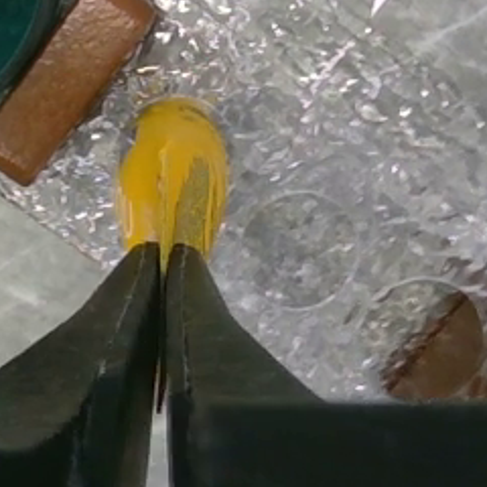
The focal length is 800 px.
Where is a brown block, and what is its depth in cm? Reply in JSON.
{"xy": [65, 76], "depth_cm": 20.7}
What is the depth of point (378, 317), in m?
0.312
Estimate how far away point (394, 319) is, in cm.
31.2
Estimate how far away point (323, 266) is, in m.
0.307
